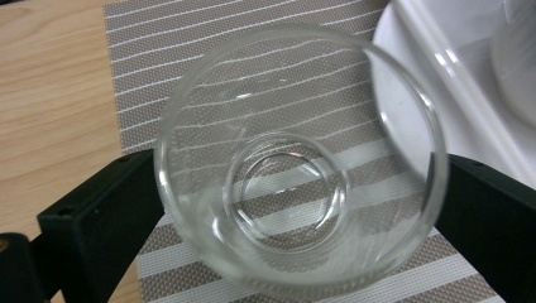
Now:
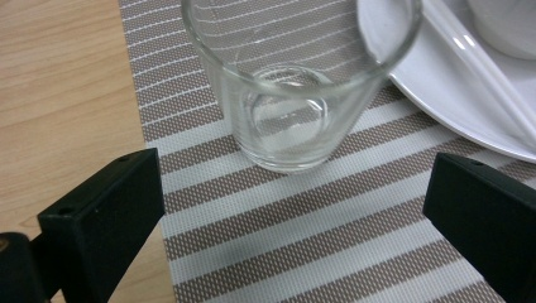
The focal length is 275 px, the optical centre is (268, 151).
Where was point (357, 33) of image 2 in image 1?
[369, 91]
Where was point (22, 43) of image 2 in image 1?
[3, 86]
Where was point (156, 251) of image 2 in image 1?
out of view
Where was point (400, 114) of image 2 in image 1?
[409, 192]
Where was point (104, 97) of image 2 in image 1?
[88, 156]
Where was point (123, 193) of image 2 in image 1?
on the gripper
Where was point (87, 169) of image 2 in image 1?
hidden
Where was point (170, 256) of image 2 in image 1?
out of view
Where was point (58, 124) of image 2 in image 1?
[39, 185]
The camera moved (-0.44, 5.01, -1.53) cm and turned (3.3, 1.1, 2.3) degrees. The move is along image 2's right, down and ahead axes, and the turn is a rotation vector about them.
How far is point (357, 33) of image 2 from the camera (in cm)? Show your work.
Same point in image 1: (369, 91)
Lens distortion: small
With the camera's turn undone = (369, 91) rotated by (-3.3, -1.1, -2.3) degrees = (360, 104)
Disparity in y = 104 - 33 = 71 px
Pixels from centre = 104 - 151 = -47 px
Depth = (focal length * move down - pixels from centre * move ahead) / disparity = (275 * 5.01 - (-47) * (-1.53)) / 71 = (1377.75 - 71.91) / 71 = 1305.84 / 71 = 18.4 cm
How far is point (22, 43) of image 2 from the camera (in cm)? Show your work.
Same point in image 1: (3, 86)
Lens distortion: small
With the camera's turn undone = (3, 86) rotated by (-3.3, -1.1, -2.3) degrees = (-7, 112)
Disparity in y = 112 - 43 = 69 px
Pixels from centre = 112 - 151 = -39 px
Depth = (focal length * move down - pixels from centre * move ahead) / disparity = (275 * 5.01 - (-39) * (-1.53)) / 69 = (1377.75 - 59.67) / 69 = 1318.08 / 69 = 19.1 cm
